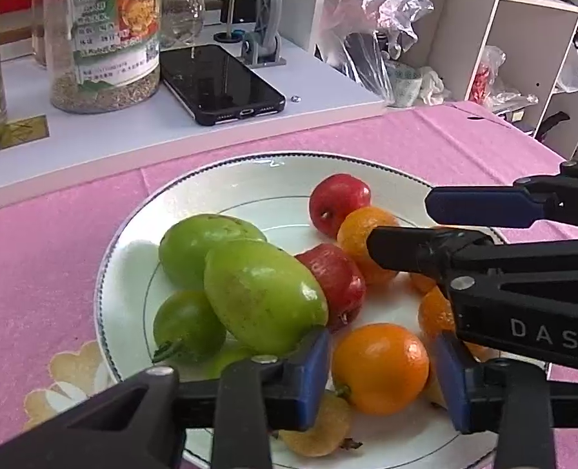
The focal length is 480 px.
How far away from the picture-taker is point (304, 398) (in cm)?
10.1

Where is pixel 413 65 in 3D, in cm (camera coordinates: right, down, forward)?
(19.2, -27.2, 71.6)

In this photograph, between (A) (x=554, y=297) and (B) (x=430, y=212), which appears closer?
(A) (x=554, y=297)

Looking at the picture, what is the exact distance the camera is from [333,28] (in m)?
0.470

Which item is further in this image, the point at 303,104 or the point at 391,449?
the point at 303,104

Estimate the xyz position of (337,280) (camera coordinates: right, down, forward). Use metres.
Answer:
(0.020, 0.019, 0.193)

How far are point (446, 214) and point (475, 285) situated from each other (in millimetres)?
87

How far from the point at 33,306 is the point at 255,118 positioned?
0.674 ft

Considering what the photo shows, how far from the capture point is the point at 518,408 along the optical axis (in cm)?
7.4

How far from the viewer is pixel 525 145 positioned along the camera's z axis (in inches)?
15.88

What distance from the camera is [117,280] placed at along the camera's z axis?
19.8 cm

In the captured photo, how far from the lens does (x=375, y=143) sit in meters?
0.368

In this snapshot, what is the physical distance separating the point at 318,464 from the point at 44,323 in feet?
0.465

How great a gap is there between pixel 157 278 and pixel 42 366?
69 millimetres

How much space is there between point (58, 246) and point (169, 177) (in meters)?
0.088

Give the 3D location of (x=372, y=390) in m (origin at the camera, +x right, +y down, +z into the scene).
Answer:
(0.028, 0.056, 0.163)

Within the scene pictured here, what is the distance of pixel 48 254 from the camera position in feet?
0.791

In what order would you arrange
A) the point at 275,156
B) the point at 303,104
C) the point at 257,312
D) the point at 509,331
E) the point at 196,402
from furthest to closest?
the point at 303,104 > the point at 275,156 > the point at 257,312 > the point at 509,331 > the point at 196,402

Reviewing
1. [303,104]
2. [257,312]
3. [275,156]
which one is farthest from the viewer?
[303,104]

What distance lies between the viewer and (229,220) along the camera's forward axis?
0.211m

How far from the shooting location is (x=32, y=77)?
37.7 cm

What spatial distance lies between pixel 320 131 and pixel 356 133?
2.9 cm
